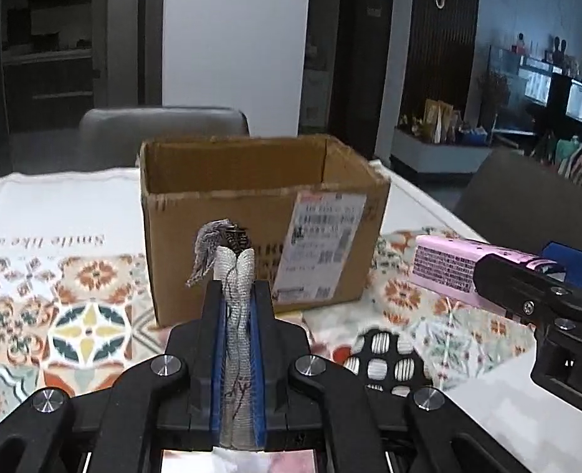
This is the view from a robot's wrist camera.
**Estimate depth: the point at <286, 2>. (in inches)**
52.0

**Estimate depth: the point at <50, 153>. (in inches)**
95.8

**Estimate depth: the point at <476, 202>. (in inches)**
26.9

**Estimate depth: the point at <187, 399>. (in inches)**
2.9

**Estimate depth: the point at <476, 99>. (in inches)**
107.0

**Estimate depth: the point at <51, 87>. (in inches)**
103.6

